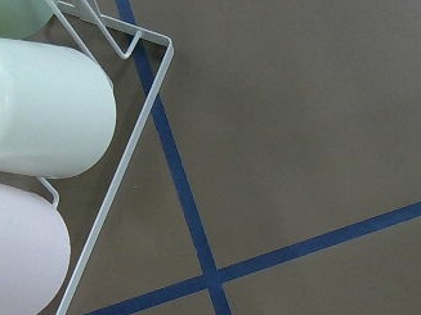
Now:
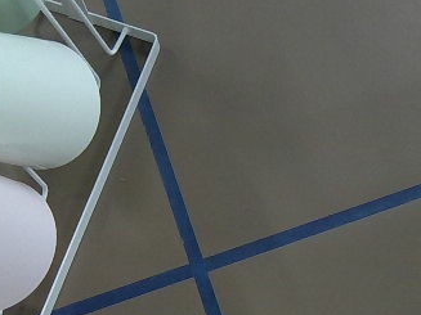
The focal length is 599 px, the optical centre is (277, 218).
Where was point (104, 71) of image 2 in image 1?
[117, 75]
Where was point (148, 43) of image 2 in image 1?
[162, 46]
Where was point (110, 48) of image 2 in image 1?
[123, 51]
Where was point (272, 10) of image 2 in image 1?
[289, 15]
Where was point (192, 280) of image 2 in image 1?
[206, 292]
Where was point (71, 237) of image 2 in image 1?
[82, 247]
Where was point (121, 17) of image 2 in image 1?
[134, 19]
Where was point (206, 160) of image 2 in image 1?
[221, 168]
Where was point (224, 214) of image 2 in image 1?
[239, 223]
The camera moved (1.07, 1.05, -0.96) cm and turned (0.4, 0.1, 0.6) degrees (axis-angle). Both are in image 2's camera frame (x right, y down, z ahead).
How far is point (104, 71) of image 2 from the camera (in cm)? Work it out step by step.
Same point in image 1: (117, 75)
Lens distortion: small
Corrected for the turn = (117, 75) rotated by (-0.4, -0.1, -0.6) degrees = (115, 81)
Shift in x = 115 - 104 = 11 px
Pixels from centre = 115 - 277 = -162 px
Depth = (focal length × move right - pixels from centre × move ahead) / shift = (599 × 1.07 - (-162) × (-0.96)) / 11 = (640.93 - 155.52) / 11 = 485.41 / 11 = 44.1 cm
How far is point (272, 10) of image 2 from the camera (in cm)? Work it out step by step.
Same point in image 1: (289, 15)
Lens distortion: small
Corrected for the turn = (289, 15) rotated by (-0.4, -0.1, -0.6) degrees = (286, 20)
Shift in x = 286 - 272 = 14 px
Pixels from centre = 286 - 277 = 9 px
Depth = (focal length × move right - pixels from centre × move ahead) / shift = (599 × 1.07 - 9 × (-0.96)) / 14 = (640.93 - (-8.64)) / 14 = 649.57 / 14 = 46.4 cm
